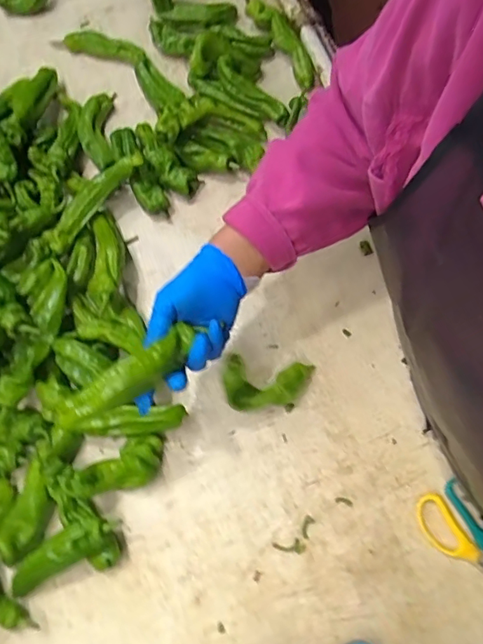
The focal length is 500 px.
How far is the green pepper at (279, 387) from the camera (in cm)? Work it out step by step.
Opposite edges: (221, 372), (308, 383)
Physical size ≈ 10.4 cm
Size in pixels = √((308 − 221)² + (383 − 372)²) = 88 px
Distance from the camera = focal length × physical size ÷ size in pixels = 500 × 10.4 ÷ 88 = 59.1 cm
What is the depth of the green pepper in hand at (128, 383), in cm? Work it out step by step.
Opposite edges: (56, 419), (199, 330)
Physical size ≈ 15.5 cm
Size in pixels = √((199 − 56)² + (419 − 330)²) = 168 px
Distance from the camera = focal length × physical size ÷ size in pixels = 500 × 15.5 ÷ 168 = 46.1 cm
